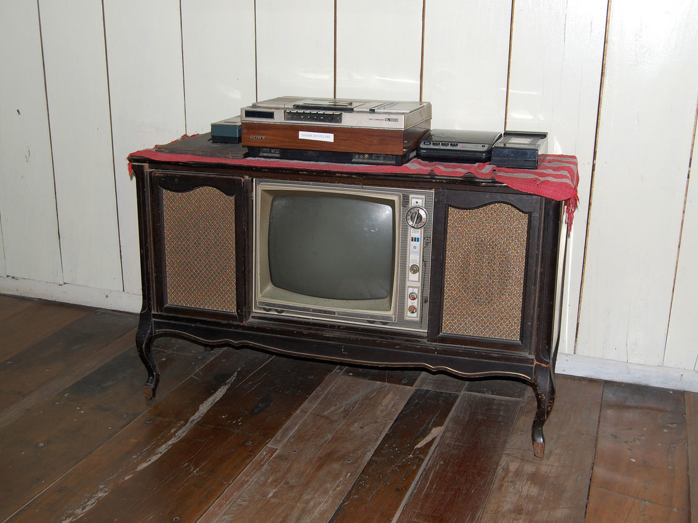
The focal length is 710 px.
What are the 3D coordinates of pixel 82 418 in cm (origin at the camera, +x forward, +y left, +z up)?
(203, 76, -44)

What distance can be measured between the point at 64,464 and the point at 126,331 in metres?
0.85

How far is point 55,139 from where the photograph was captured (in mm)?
2692

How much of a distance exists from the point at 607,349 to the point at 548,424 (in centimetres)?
38

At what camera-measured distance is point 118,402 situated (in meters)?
2.12

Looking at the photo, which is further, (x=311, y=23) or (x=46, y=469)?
(x=311, y=23)

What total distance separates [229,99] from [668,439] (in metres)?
1.70

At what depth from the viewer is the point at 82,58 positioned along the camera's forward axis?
2551 mm

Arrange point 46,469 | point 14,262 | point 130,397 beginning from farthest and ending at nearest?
point 14,262
point 130,397
point 46,469

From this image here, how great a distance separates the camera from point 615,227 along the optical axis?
2127 mm

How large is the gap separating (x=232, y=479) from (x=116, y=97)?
1.48 meters

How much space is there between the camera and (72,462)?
182 centimetres

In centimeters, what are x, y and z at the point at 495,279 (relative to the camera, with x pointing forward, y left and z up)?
(177, -37, -4)

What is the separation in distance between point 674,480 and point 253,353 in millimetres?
1345

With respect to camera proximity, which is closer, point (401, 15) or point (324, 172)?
point (324, 172)

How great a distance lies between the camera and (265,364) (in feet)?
7.72

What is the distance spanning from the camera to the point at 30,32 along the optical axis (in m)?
2.60

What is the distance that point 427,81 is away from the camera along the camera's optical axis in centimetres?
219

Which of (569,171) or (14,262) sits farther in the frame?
(14,262)

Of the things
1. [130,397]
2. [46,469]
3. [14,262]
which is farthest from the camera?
[14,262]

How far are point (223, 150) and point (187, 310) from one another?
47 centimetres

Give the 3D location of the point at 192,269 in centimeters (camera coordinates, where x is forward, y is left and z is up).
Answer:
(201, 44, -2)

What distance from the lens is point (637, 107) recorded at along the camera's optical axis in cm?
202
